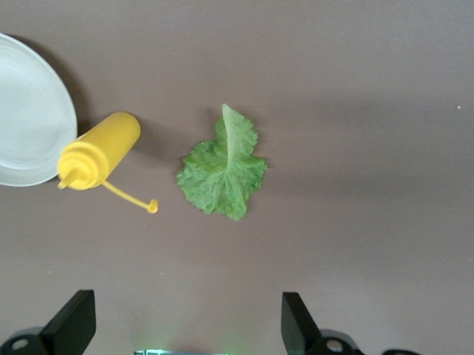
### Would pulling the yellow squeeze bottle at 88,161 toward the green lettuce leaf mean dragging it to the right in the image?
yes

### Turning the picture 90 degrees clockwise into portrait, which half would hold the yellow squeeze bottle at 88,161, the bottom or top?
top

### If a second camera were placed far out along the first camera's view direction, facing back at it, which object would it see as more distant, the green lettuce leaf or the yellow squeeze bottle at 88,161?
the yellow squeeze bottle

